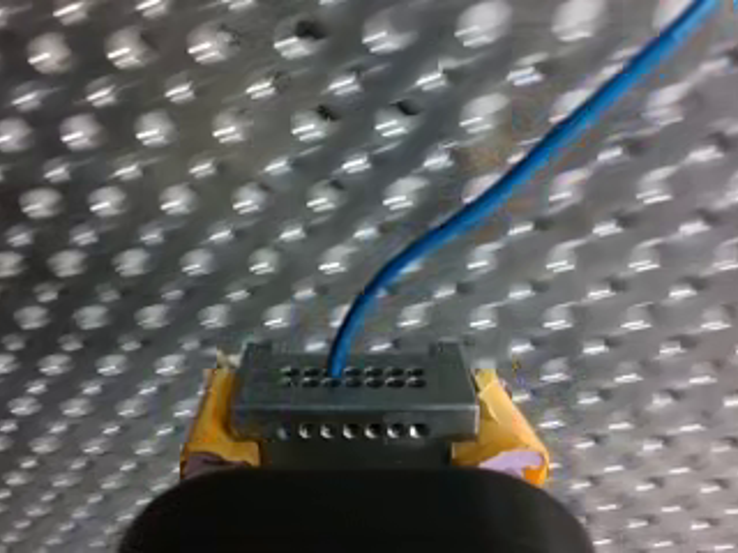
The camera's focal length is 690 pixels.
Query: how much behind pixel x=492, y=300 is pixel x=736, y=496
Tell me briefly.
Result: Around 0.036 metres deeper.
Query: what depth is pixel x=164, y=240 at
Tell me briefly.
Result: Its depth is about 0.192 metres.
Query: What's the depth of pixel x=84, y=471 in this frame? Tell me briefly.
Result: Roughly 0.256 metres from the viewpoint.
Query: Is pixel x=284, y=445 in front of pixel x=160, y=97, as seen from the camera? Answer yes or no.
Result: yes
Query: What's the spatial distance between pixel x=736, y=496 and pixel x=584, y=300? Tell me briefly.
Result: The distance is about 0.097 metres.
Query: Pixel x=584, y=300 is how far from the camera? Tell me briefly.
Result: It's about 0.190 metres away.
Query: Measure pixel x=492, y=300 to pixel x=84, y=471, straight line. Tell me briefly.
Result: Around 0.168 metres, point to point.
